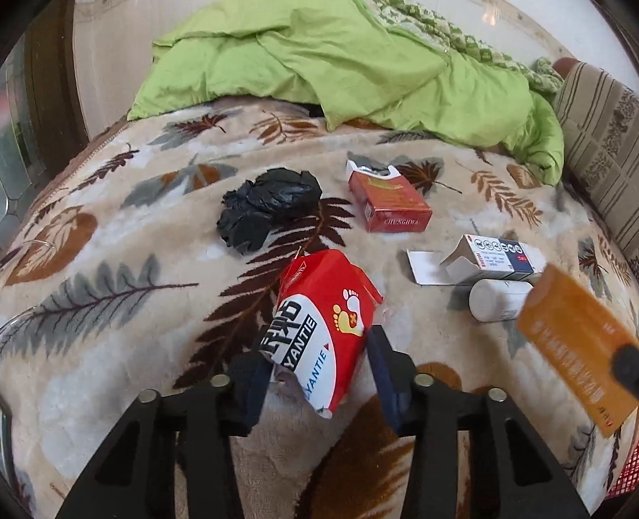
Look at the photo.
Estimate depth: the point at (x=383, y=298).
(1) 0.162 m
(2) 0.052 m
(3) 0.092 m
(1)
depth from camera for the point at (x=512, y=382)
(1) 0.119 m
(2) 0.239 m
(1)
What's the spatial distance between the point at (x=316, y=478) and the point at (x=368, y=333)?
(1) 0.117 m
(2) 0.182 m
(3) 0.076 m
(3)
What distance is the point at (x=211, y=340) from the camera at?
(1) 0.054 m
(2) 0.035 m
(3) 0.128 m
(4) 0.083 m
(3)
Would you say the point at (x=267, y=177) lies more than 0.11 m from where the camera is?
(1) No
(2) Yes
(2)
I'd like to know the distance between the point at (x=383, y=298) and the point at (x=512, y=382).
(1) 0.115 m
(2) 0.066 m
(1)
